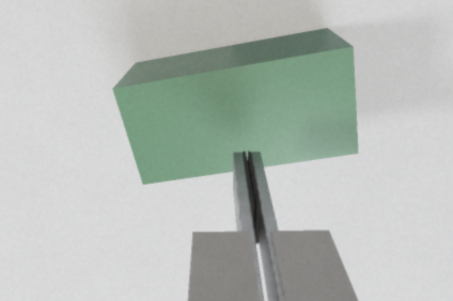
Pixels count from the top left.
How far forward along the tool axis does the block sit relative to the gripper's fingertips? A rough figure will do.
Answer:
0.02 meters
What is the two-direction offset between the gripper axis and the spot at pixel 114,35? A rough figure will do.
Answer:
Left by 0.05 meters / up by 0.03 meters
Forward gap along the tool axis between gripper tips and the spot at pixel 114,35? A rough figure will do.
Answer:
0.06 meters
